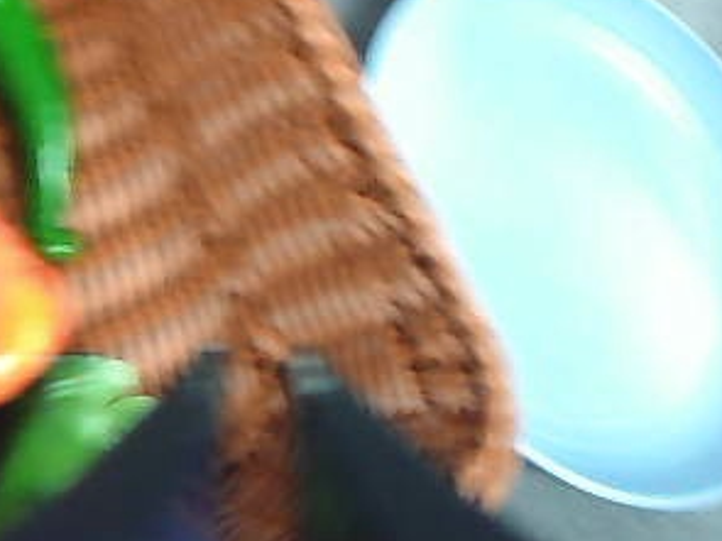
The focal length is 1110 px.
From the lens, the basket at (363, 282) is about 30.0 cm away.
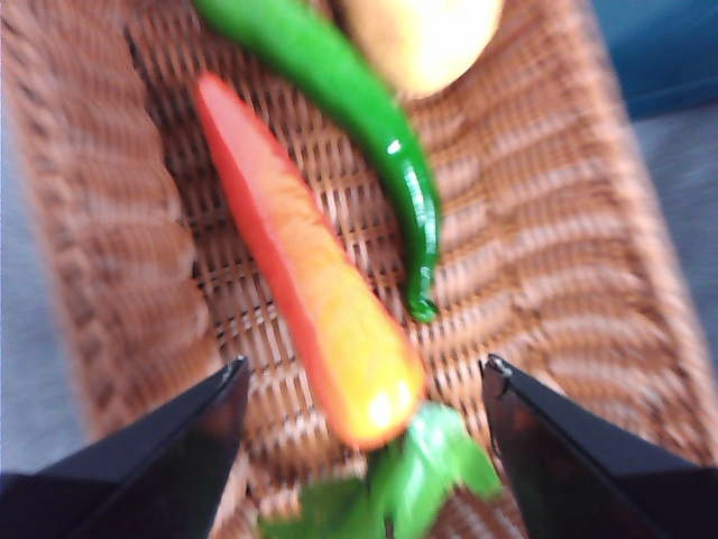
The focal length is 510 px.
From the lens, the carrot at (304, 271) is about 17.7 cm away.
